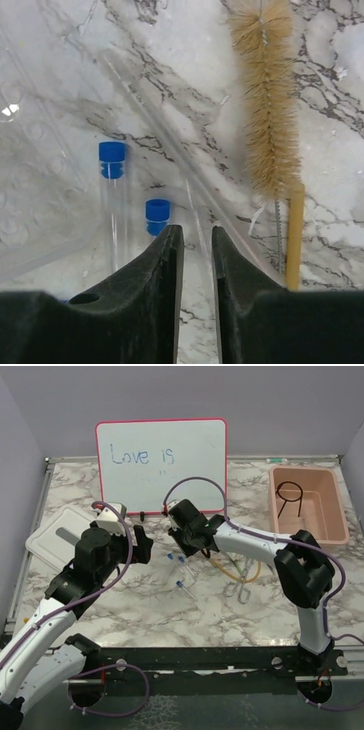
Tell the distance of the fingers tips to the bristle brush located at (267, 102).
About 2.9in.
